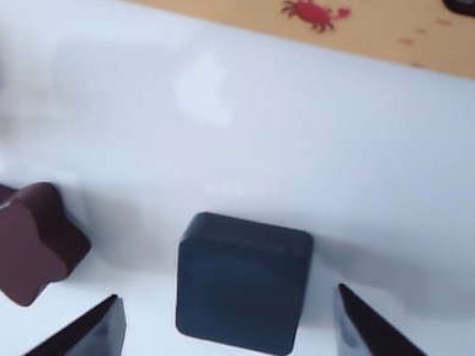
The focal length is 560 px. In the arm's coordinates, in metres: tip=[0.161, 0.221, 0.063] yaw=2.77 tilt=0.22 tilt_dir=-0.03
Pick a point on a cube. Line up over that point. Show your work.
Cube: pixel (243, 282)
Where the gripper would land: (231, 297)
Error right in the image ≈ 0.002 m
Error up in the image ≈ 0.005 m
Image right, in the arm's axes = (cos(yaw), sin(yaw)) = (cos(2.77), sin(2.77)) = (-0.932, 0.363)
Image up, in the arm's axes = (-sin(yaw), cos(yaw)) = (-0.363, -0.932)
Move = error right × image right + error up × image up = 0.002 × (-0.932, 0.363) + 0.005 × (-0.363, -0.932) = (-0.004, -0.004) m
New position = tip + move = (0.161, 0.221) + (-0.004, -0.004) = (0.157, 0.217) m
Distance to move = √((-0.004)² + (-0.004)²) = 0.006 m
Lined up to begin with (within 0.02 m)? 0.006 < 0.02, so yes
